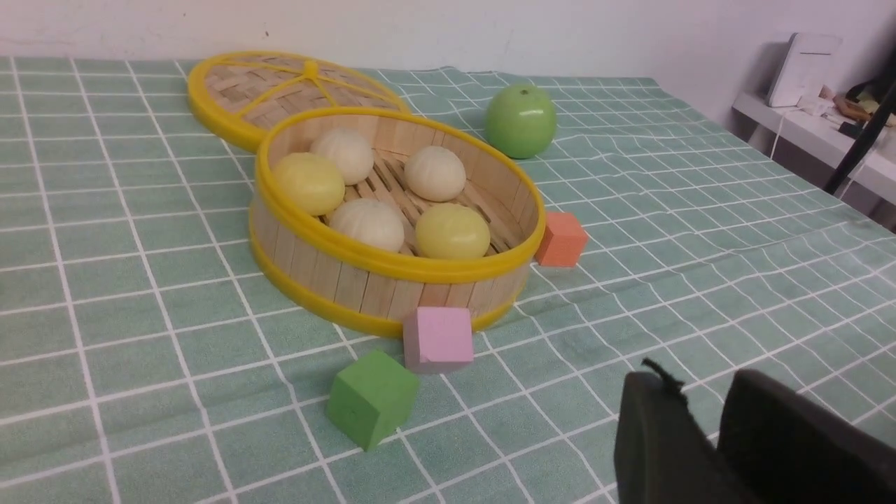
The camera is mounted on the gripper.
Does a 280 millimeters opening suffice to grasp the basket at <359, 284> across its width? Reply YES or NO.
YES.

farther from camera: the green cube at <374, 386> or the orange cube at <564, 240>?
The orange cube.

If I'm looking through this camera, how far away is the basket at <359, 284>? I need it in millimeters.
385 millimeters.

